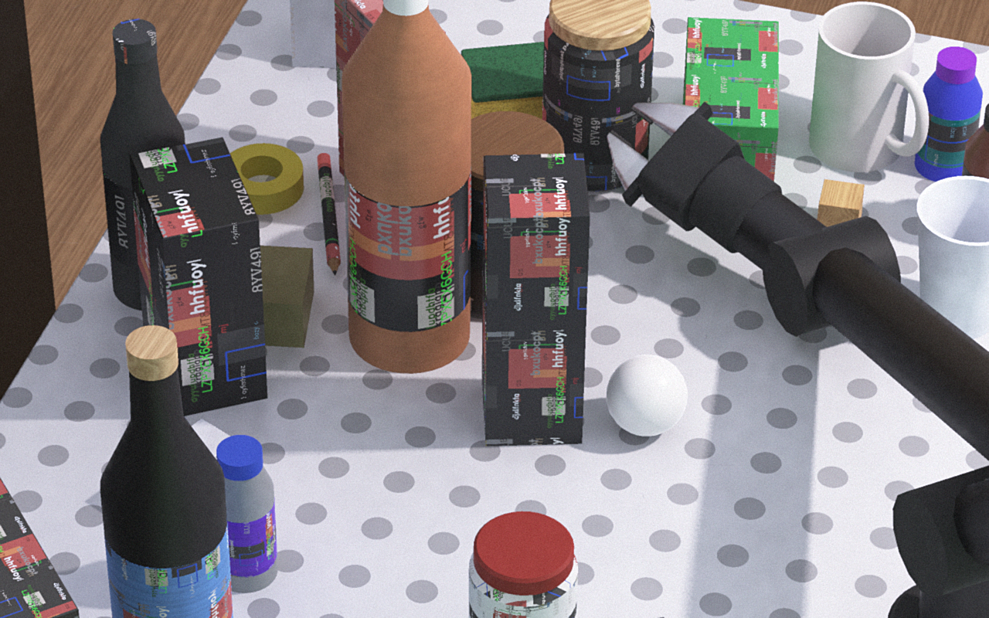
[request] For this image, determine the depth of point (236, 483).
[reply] approx. 2.19 meters
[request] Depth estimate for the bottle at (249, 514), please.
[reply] approx. 2.20 meters
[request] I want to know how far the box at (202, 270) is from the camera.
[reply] approx. 2.29 meters
